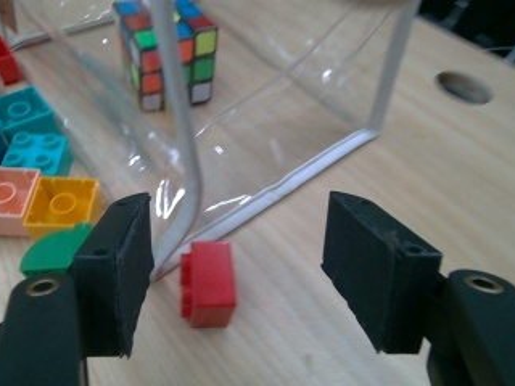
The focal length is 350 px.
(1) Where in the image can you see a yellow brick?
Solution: (63, 205)
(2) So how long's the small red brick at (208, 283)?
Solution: Approx. 4.1 cm.
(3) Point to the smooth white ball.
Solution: Not in frame.
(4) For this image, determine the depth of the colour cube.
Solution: Approx. 24.6 cm.
